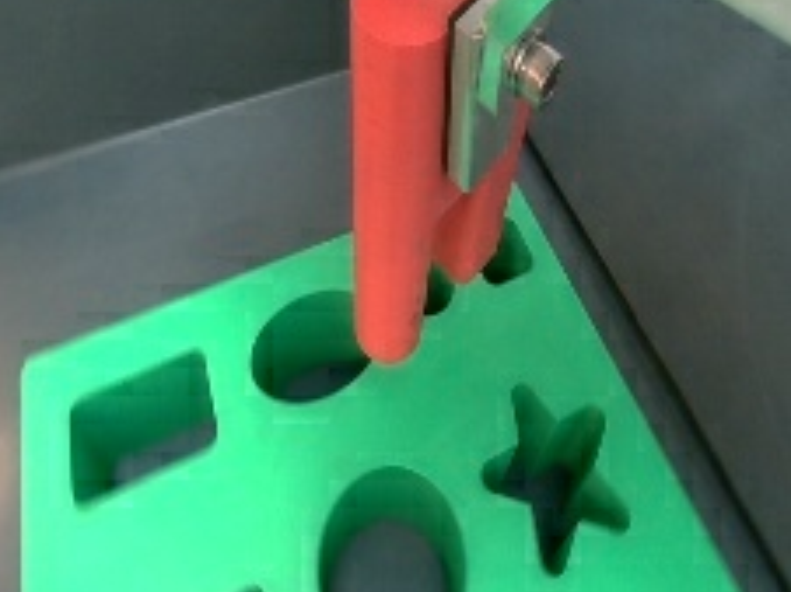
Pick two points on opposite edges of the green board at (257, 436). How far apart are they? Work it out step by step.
Physical span ≈ 24.7 cm
Edges: (26, 436), (652, 436)
Apparent span = 652 − 26 = 626 px
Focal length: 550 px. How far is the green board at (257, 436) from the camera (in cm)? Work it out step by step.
Depth = focal length × physical span / apparent span = 550 × 24.7 / 626 = 21.7 cm
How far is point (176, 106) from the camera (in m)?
0.36
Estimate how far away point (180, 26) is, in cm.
33.7
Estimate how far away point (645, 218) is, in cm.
30.3
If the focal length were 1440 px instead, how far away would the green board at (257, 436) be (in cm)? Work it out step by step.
Depth = focal length × physical span / apparent span = 1440 × 24.7 / 626 = 56.8 cm
